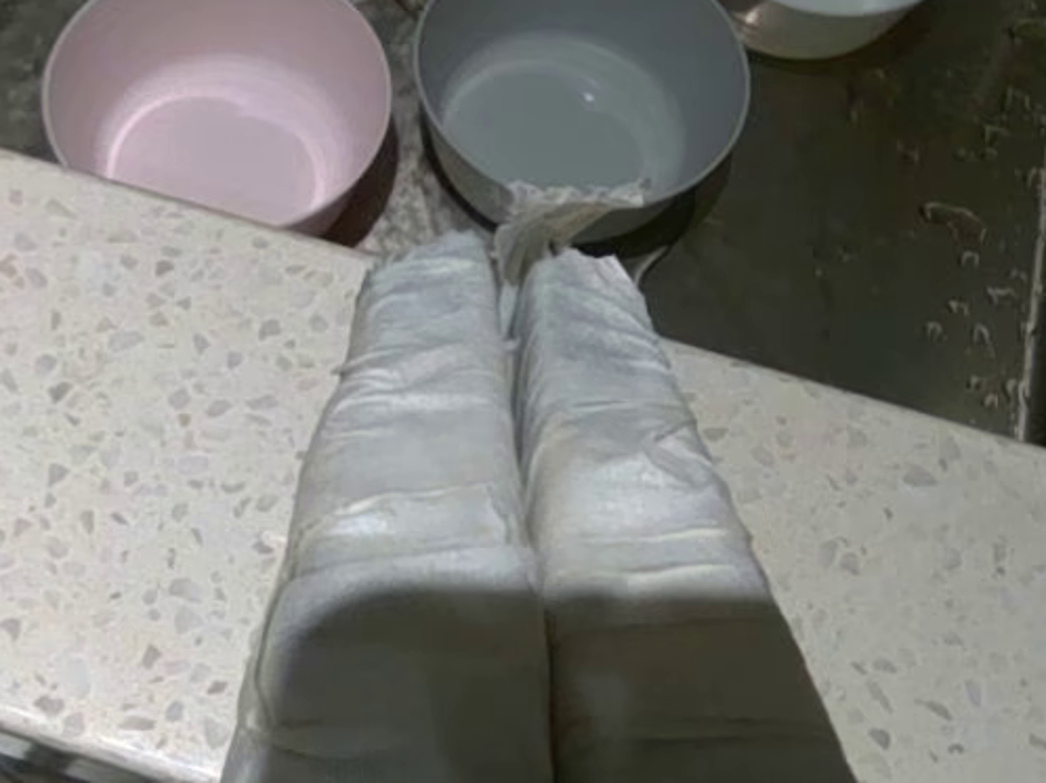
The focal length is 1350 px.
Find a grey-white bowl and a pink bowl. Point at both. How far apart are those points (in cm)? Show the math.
Grey-white bowl: at (578, 51), depth ≈ 52.1 cm
Pink bowl: at (215, 72), depth ≈ 51.8 cm
Offset across the image ≈ 14.0 cm
Depth offset = 52.1 − 51.8 = 0.3 cm
Total distance = √(offset across the image² + depth offset²) = √(14.0² + 0.3²) = 14.0 cm
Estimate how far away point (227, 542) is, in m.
0.233
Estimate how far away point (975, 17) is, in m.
0.540
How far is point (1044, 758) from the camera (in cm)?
21.8
